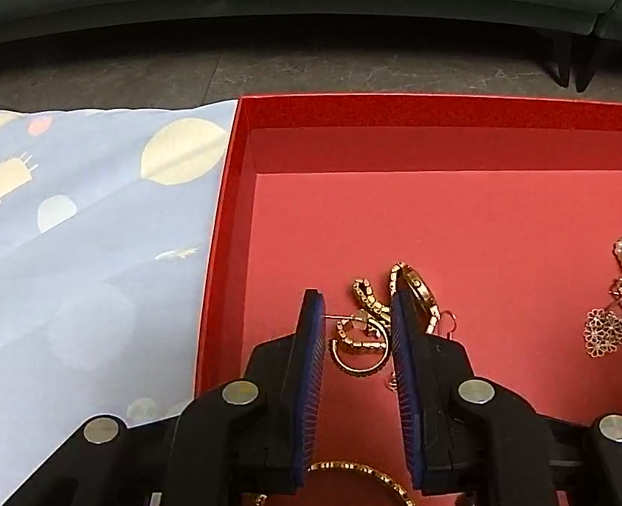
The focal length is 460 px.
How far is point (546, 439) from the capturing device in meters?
0.062

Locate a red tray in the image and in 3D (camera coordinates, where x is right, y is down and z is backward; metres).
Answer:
(455, 117), at (0.064, -0.060, -0.191)

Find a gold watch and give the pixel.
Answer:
[415,284]

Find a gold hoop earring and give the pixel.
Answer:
[359, 354]

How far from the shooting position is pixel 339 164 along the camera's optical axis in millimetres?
217

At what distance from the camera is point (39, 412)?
165 mm

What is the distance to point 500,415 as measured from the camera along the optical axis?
0.227 feet

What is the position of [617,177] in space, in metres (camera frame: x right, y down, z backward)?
(0.172, -0.038, -0.214)

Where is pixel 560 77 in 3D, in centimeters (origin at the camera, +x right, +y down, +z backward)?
(53.4, -36.8, -82.8)

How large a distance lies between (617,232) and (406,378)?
0.584ft

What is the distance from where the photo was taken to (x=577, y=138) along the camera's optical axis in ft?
0.651

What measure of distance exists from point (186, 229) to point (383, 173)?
0.323 feet

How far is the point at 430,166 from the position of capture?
0.713 feet

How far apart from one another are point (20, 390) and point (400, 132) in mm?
210

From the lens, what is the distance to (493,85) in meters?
0.843

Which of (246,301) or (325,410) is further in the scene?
(246,301)

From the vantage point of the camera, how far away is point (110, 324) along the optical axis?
0.187 m

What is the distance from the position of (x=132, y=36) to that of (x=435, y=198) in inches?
41.87

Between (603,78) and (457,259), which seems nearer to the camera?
(457,259)

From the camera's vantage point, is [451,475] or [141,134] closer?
[451,475]
